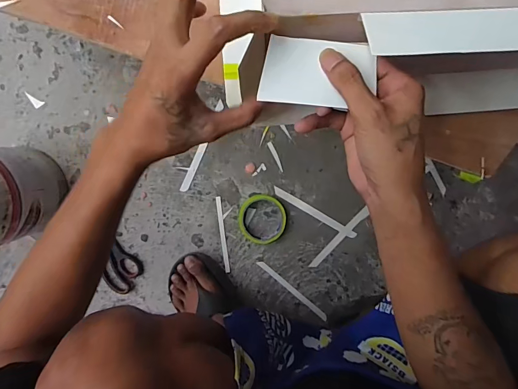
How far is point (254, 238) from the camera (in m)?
0.67
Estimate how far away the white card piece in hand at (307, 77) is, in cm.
28.9
